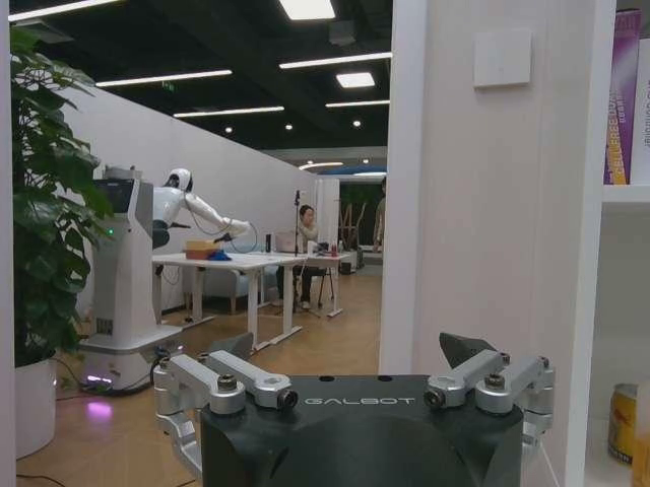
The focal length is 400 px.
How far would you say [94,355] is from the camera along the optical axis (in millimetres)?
2363

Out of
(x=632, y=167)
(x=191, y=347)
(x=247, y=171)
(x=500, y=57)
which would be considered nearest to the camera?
(x=632, y=167)

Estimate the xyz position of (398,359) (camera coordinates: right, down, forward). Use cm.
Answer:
(13.5, 20.8, 73.8)

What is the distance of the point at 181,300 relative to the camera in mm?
4595

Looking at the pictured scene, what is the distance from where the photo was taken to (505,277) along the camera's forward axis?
2.272 feet

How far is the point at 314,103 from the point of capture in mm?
7184

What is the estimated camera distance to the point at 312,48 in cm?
606.5

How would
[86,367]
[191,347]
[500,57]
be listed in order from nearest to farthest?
[500,57] → [86,367] → [191,347]

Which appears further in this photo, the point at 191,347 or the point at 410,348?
the point at 191,347

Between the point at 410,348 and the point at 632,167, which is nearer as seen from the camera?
the point at 632,167

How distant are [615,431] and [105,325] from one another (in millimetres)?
2529

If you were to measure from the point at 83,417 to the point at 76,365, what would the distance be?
67.0cm

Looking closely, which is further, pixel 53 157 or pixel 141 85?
pixel 141 85

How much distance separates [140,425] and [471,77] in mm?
2162

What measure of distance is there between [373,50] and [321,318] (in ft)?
13.039

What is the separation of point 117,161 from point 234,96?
3.982 metres

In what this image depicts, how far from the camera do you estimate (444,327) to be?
735mm

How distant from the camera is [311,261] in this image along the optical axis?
14.534 feet

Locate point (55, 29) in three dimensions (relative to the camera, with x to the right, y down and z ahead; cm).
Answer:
(-388.3, -312.9, 572.6)

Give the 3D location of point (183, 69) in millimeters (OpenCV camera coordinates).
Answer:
(-2405, -3011, 6733)

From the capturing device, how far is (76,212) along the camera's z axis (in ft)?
5.867

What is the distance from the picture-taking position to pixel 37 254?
166.6 cm

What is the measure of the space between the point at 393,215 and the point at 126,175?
2151 millimetres
